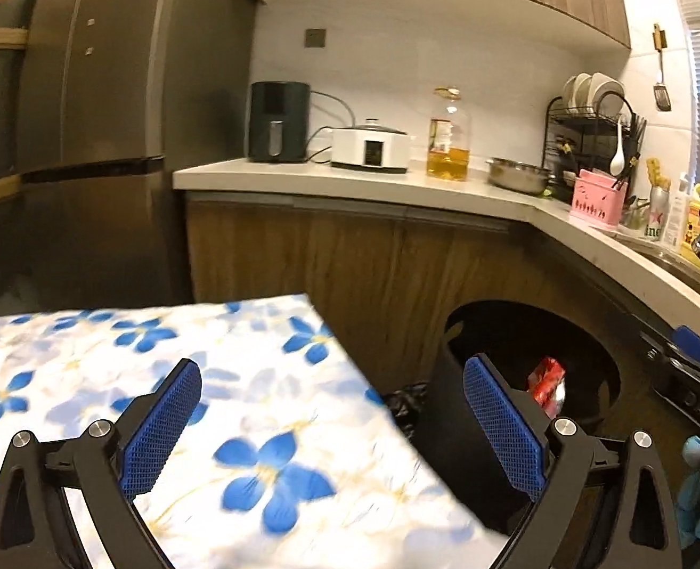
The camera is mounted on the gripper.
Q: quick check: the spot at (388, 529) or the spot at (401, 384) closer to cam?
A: Pretty sure it's the spot at (388, 529).
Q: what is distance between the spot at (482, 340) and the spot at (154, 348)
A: Best guess: 427 mm.
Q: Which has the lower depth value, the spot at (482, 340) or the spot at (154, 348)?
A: The spot at (154, 348) is in front.
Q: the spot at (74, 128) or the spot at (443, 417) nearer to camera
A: The spot at (443, 417) is nearer.
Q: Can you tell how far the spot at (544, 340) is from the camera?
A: That's 387 mm.
